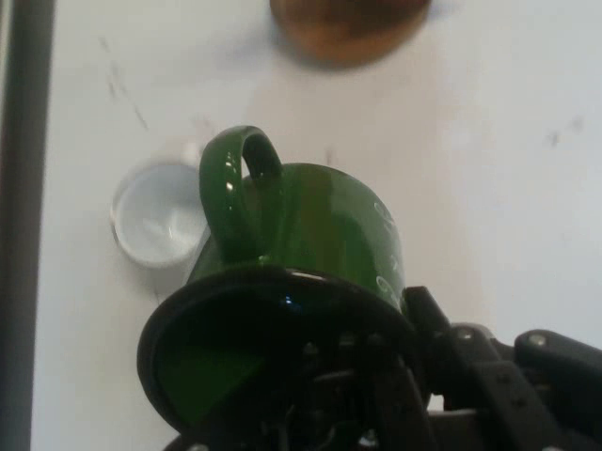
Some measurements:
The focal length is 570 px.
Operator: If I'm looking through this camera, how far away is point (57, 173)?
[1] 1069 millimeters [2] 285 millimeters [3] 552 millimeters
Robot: 3
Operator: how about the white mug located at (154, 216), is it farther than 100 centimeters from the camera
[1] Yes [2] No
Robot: 2
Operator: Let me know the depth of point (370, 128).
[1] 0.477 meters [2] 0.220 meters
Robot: 1
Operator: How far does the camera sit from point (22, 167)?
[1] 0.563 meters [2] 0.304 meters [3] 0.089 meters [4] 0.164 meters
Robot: 1
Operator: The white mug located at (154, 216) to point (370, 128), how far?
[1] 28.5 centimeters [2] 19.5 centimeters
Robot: 2
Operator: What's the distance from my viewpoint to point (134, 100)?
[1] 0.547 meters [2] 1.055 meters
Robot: 1
